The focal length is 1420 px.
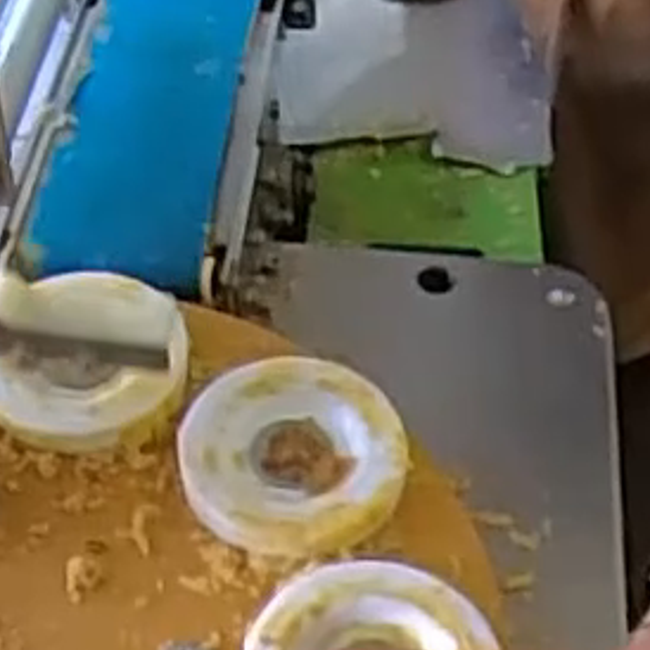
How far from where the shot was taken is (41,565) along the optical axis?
2.009 ft

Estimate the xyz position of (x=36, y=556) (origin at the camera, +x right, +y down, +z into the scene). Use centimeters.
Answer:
(-12.5, 10.0, 61.5)

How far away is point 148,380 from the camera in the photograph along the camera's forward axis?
647mm

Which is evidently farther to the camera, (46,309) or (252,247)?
(252,247)

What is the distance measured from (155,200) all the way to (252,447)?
172 millimetres

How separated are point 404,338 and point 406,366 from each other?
0.053ft

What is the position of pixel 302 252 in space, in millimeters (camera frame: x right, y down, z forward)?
(-13, -41, 809)

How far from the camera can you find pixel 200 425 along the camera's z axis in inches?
25.06

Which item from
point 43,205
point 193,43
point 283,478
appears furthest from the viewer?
point 193,43

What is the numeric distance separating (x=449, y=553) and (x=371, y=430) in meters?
0.06

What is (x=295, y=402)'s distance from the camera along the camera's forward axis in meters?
0.65

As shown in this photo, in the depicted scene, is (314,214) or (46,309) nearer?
(46,309)

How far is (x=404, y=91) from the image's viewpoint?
94.3cm

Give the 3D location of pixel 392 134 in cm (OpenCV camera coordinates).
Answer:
(4.3, -12.3, 91.3)

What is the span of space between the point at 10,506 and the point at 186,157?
0.756 ft

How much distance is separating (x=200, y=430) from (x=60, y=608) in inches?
3.86

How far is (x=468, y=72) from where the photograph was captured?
968 mm

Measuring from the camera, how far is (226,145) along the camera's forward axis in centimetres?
77.5

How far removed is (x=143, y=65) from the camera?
834 mm

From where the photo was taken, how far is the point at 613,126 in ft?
3.19

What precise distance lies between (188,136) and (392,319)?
15.1 cm

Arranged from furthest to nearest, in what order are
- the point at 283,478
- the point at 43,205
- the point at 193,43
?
1. the point at 193,43
2. the point at 43,205
3. the point at 283,478
